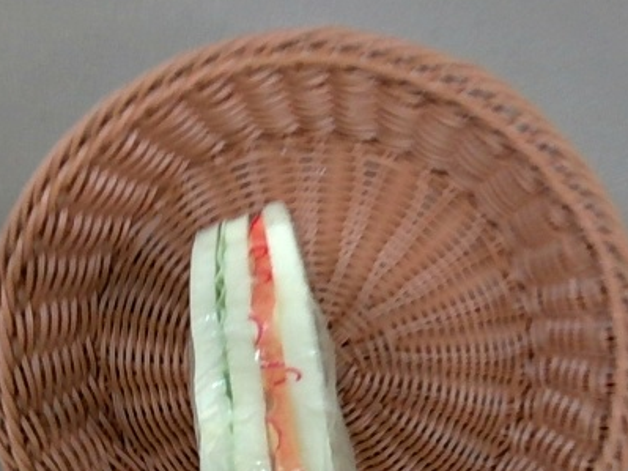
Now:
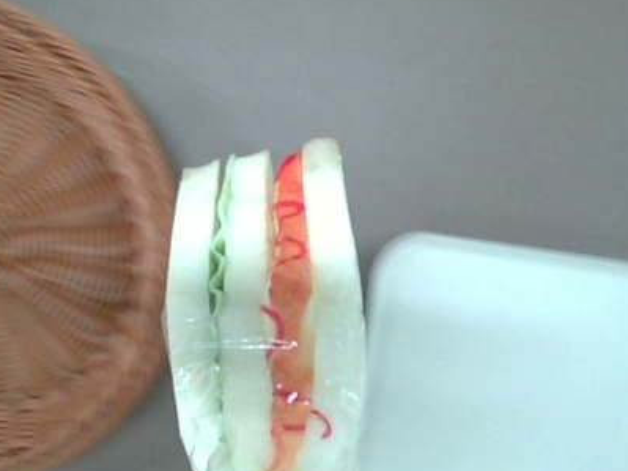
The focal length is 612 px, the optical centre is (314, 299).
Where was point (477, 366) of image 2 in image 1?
out of view
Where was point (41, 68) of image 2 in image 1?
[513, 183]
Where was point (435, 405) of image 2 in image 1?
out of view
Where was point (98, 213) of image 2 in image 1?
[491, 361]
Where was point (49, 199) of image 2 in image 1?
[437, 329]
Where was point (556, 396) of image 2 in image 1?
out of view
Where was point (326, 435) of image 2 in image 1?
moved
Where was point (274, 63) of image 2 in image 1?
out of view
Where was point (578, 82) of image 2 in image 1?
out of view
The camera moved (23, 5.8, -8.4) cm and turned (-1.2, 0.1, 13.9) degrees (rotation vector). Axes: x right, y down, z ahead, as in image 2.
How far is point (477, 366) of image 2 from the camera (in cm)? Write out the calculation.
Same point in image 1: out of view, so can't triangulate
Estimated depth ≈ 43.0 cm
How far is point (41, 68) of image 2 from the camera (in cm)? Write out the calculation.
Same point in image 1: (513, 183)
Lens distortion: small
Without the rotation = (513, 183) rotated by (1.2, -0.1, -13.9) degrees = (477, 125)
Shift in x = 477 - 41 = 436 px
Pixels from centre = 477 - 314 = 163 px
Depth = (focal length × move right - pixels from centre × move ahead) / shift = (612 × 23 - 163 × (-8.4)) / 436 = (14076 - (-1369.2)) / 436 = 15445.2 / 436 = 35.4 cm
